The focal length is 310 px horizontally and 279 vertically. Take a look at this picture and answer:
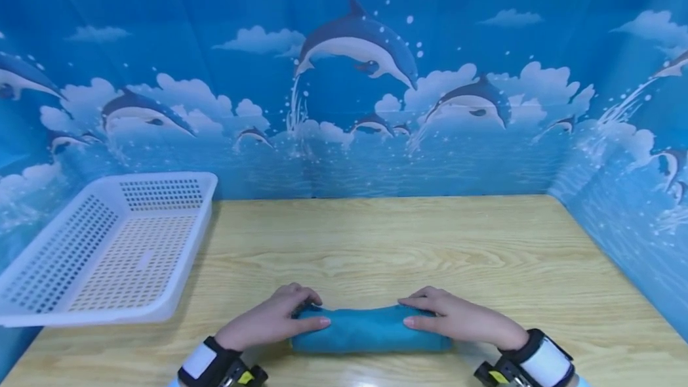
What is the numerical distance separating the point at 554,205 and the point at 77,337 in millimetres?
973

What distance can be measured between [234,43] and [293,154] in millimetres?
244

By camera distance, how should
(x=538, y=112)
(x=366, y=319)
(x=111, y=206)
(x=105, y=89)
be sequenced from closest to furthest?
(x=366, y=319) < (x=105, y=89) < (x=538, y=112) < (x=111, y=206)

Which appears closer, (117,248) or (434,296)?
(434,296)

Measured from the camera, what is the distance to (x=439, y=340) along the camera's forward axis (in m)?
0.44

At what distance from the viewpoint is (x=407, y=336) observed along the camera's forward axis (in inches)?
17.35

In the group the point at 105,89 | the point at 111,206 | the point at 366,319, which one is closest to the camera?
the point at 366,319

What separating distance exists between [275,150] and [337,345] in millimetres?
396

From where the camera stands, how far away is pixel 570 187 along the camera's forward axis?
71.0 cm

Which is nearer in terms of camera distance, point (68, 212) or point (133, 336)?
point (133, 336)

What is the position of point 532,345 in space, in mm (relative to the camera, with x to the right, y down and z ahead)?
(211, 189, 356)

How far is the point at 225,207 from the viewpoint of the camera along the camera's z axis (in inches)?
28.55

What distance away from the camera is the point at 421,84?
1.686 ft

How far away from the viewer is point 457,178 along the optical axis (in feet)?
2.33

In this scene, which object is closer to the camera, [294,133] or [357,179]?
[294,133]

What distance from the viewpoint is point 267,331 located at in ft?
1.26

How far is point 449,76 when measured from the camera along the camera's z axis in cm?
50.6

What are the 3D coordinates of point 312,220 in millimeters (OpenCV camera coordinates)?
(-70, 66, 685)

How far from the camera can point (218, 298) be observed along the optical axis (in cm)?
53.8

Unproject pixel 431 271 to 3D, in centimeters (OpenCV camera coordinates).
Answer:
(16.3, 16.1, 58.6)

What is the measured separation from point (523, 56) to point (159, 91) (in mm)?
589

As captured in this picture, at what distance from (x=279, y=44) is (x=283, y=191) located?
362mm

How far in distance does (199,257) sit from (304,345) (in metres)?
0.30
